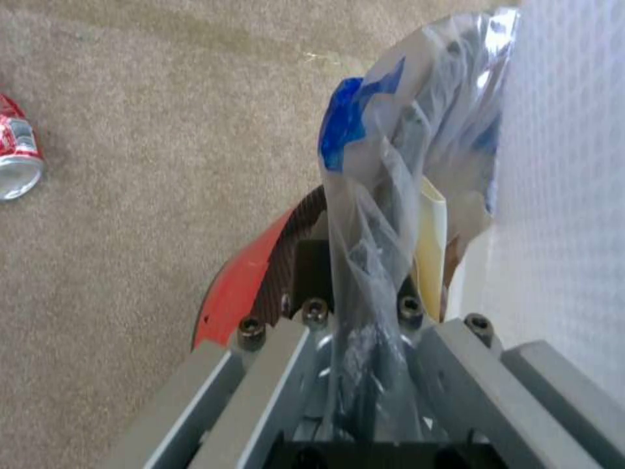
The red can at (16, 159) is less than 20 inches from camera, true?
Yes
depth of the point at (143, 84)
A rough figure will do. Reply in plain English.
Its depth is about 17 inches.
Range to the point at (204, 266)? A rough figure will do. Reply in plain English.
Close to 16 inches.
